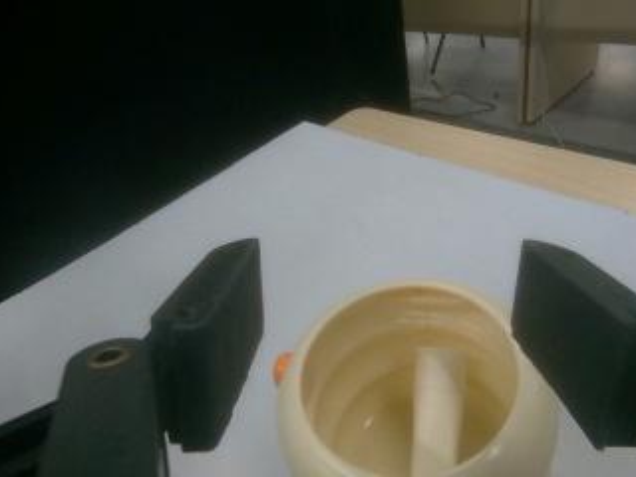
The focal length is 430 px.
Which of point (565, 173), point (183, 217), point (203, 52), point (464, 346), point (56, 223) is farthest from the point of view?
point (203, 52)

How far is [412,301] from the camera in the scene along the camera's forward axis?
0.195m

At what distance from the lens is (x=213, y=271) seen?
8.7 cm

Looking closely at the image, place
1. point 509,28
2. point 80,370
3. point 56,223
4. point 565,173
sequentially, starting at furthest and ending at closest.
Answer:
point 509,28
point 56,223
point 565,173
point 80,370

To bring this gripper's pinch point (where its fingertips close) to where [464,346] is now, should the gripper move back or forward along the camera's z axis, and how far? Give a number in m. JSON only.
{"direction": "forward", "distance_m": 0.081}

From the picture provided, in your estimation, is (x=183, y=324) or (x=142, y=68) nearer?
(x=183, y=324)

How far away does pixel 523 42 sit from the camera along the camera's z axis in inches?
61.32

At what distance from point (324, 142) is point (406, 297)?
14.79 inches

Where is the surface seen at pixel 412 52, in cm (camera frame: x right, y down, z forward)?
(60.1, -117.5, 268.6)

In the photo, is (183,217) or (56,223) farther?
(56,223)

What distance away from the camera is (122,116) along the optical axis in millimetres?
737

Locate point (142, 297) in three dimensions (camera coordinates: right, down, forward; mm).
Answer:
(-155, 52, 394)

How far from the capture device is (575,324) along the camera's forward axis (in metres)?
0.075

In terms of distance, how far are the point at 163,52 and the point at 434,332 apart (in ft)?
2.375

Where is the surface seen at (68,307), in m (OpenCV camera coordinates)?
(-0.227, 0.063, 0.412)

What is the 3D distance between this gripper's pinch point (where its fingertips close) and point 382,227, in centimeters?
27.5

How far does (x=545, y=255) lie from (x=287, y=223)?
1.138 ft

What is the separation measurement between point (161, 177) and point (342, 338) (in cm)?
70.1

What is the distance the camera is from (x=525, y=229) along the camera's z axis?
33.5 centimetres

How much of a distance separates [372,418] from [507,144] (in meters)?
0.367

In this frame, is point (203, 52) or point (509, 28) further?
point (509, 28)

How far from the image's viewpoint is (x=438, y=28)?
1867mm

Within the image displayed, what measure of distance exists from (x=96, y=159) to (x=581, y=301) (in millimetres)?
789

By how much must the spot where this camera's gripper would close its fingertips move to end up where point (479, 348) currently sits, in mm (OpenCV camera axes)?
(54, 42, 73)

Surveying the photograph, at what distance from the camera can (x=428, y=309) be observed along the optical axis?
194mm

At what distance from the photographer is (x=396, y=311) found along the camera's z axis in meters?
0.199

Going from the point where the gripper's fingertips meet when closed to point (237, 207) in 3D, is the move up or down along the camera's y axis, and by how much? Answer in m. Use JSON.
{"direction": "up", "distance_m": 0.040}
